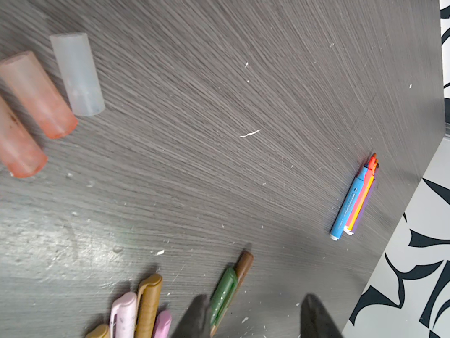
**Looking down the gripper's axis, how far ahead of the tips is the brown pen @ (244,262)? Use a full sentence.**
The approach depth from the fingertips to the brown pen @ (244,262) is about 15.2 centimeters.

**What is the lateral distance, with direction, from the gripper tips to the brown pen @ (244,262)? Use a full sentence.**
The left/right gap between the gripper fingers and the brown pen @ (244,262) measures 0.6 centimeters to the left.

